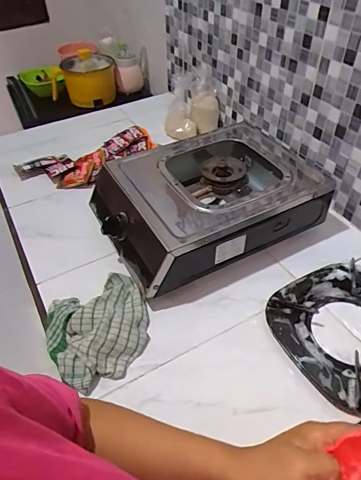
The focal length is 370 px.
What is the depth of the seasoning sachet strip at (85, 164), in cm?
92.3
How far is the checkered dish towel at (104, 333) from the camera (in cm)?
57.4
